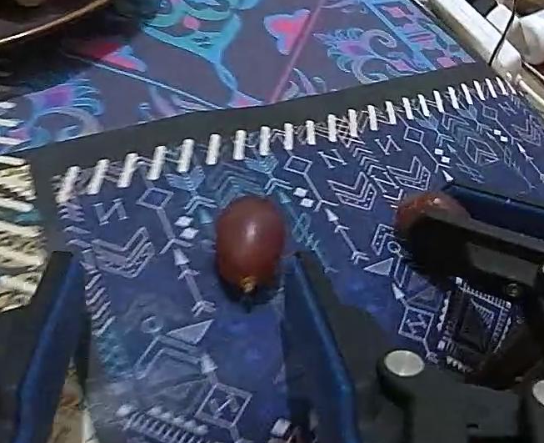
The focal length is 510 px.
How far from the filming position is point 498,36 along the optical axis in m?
0.59

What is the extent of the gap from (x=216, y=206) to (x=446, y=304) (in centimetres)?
8.0

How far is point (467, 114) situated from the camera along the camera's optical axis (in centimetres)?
21.8

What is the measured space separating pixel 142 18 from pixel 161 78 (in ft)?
0.15

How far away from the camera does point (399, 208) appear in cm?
16.1

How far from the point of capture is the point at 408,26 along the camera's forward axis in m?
0.25

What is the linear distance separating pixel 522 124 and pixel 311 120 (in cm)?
11.0

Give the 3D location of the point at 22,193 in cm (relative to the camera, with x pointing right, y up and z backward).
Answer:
(-7.8, 0.7, -14.7)

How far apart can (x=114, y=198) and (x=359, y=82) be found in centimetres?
12.1

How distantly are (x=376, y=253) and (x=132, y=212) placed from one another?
0.08 meters

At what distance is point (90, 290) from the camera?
0.13 m

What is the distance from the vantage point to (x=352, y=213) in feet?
0.56

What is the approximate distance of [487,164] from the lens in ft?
0.66

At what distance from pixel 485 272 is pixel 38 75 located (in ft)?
0.57

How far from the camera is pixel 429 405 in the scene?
7.4 centimetres

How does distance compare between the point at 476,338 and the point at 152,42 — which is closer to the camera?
the point at 476,338

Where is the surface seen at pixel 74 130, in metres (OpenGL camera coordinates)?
(-0.069, 0.031, -0.167)

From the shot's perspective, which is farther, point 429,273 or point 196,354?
point 429,273

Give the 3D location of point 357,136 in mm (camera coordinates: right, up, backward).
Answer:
(34, 32, -196)

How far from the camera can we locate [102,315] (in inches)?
5.09

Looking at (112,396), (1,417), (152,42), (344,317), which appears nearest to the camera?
(1,417)

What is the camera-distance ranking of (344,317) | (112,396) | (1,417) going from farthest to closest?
1. (112,396)
2. (344,317)
3. (1,417)

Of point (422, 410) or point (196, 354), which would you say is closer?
point (422, 410)
